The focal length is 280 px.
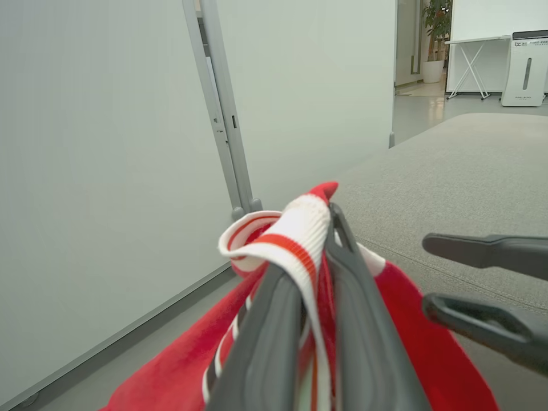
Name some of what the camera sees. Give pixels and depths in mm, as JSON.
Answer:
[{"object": "grey seat", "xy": [491, 166], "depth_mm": 544}]

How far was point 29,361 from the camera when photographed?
1.972ft

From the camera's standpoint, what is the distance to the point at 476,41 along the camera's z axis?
2.777 metres

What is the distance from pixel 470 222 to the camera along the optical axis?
15.79 inches

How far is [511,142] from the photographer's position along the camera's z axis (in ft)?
2.153

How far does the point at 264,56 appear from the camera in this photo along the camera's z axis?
2.580 ft

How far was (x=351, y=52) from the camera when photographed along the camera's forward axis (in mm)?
1023

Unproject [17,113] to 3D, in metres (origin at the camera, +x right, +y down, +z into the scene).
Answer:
(-0.435, -0.156, 0.499)

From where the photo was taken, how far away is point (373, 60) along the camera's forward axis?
3.706 ft

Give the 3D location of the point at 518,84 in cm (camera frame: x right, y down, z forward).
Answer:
(243.8, -122.1, 241.1)

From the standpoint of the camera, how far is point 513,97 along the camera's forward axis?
8.221 feet

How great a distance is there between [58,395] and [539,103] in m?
3.865

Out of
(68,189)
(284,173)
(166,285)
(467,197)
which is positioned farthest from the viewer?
(284,173)

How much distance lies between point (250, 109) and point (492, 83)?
11.508 ft

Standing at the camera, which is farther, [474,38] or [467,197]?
[474,38]

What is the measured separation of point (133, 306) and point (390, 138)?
4.315 feet

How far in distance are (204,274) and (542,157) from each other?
36.11 inches

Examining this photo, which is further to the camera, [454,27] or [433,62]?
[433,62]
